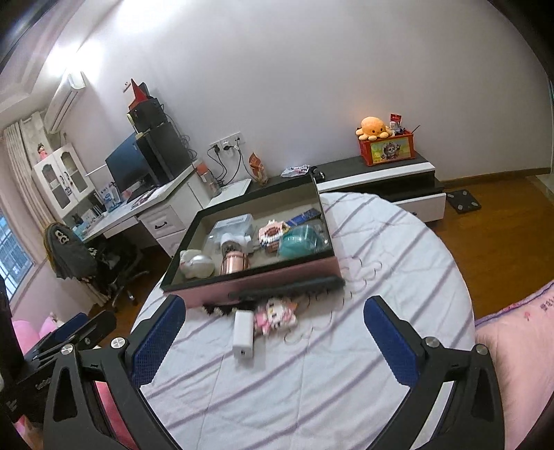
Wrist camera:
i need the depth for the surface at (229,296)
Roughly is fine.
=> Roughly 27 centimeters from the viewpoint.
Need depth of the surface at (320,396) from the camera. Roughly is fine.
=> The camera is 16 centimeters from the surface at (320,396).
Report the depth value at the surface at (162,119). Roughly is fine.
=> Depth: 114 centimeters.
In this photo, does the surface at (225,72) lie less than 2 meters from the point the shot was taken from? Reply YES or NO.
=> YES
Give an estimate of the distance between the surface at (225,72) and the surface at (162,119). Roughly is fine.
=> I'd say 52 centimeters.
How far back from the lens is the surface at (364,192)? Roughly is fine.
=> Maybe 106 centimeters.
